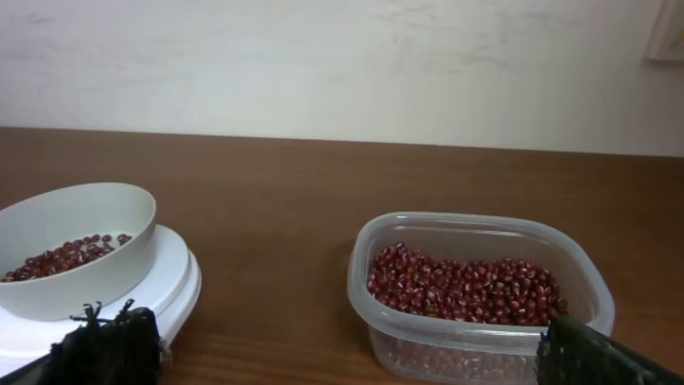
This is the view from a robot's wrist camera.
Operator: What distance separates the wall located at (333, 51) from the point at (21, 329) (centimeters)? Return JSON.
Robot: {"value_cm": 46.7}
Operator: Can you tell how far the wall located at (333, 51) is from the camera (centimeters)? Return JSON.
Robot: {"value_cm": 57.1}
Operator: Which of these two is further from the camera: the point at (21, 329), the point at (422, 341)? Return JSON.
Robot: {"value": "point at (21, 329)"}
